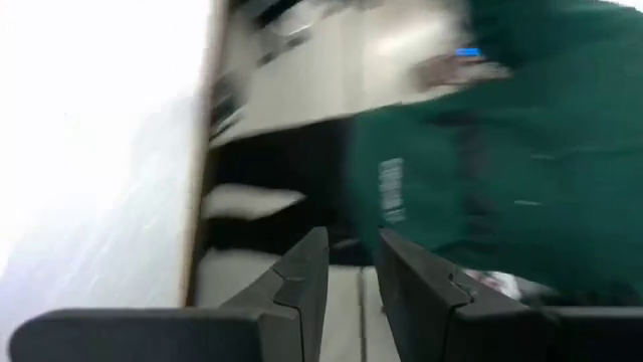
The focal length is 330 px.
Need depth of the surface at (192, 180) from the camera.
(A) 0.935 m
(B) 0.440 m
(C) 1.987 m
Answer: (B)
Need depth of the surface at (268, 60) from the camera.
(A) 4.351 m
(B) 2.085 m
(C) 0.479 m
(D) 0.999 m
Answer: (B)
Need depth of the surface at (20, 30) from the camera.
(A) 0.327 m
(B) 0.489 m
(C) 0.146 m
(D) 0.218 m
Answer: (A)
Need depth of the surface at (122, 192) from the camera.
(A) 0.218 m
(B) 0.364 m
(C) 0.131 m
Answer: (B)
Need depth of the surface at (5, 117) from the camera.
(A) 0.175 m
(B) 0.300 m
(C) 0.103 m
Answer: (B)
